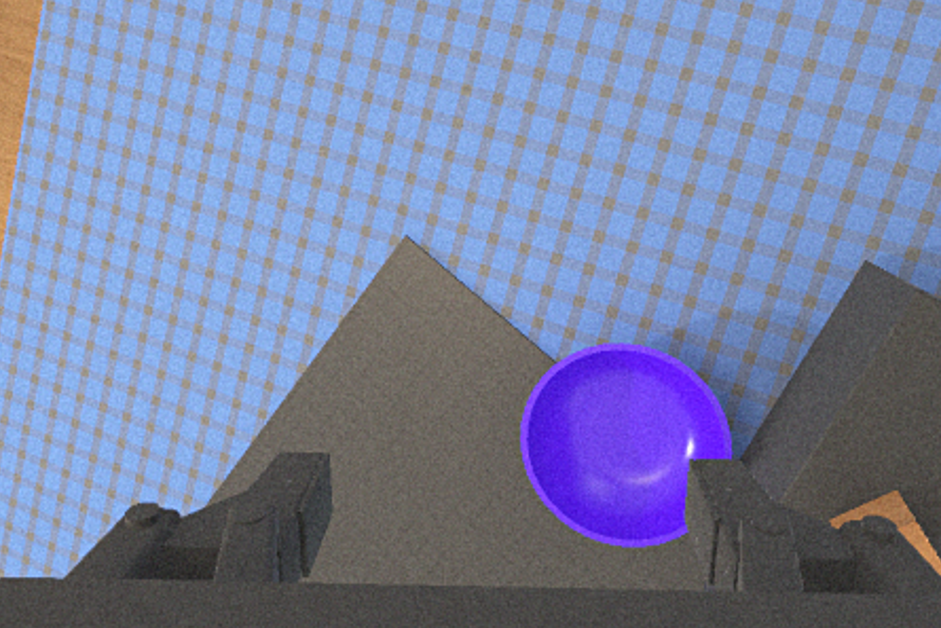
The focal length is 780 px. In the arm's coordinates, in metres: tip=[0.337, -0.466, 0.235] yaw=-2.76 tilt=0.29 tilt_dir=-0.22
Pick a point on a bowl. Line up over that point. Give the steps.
Bowl: pixel (620, 440)
Going straight down, the gripper lands at: (632, 283)
Error right in the image ≈ -0.003 m
Error up in the image ≈ -0.074 m
Image right, in the arm's axes = (cos(yaw), sin(yaw)) = (cos(-2.76), sin(-2.76)) = (-0.928, -0.372)
Image up, in the arm's axes = (-sin(yaw), cos(yaw)) = (0.372, -0.928)
Move = error right · image right + error up · image up = -0.003 · (-0.928, -0.372) + (-0.074) · (0.372, -0.928) = (-0.025, 0.070) m
Goal = tip + move = (0.337, -0.466) + (-0.025, 0.070) = (0.312, -0.396) m
Length of the move = √((-0.025)² + 0.070²) = 0.074 m
Lined up before the move (within 0.02 m)? 0.074 ≥ 0.02, so no
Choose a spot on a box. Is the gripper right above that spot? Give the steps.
Box: pixel (914, 428)
Going straight down, the gripper lands at: (632, 283)
Error right in the image ≈ 0.101 m
Error up in the image ≈ -0.031 m
Image right, in the arm's axes = (cos(yaw), sin(yaw)) = (cos(-2.76), sin(-2.76)) = (-0.928, -0.372)
Image up, in the arm's axes = (-sin(yaw), cos(yaw)) = (0.372, -0.928)
Move = error right · image right + error up · image up = 0.101 · (-0.928, -0.372) + (-0.031) · (0.372, -0.928) = (-0.105, -0.009) m
Goal = tip + move = (0.337, -0.466) + (-0.105, -0.009) = (0.232, -0.475) m
Length of the move = √((-0.105)² + (-0.009)²) = 0.105 m
Lined up (within 0.02 m)? 0.105 ≥ 0.02, so no
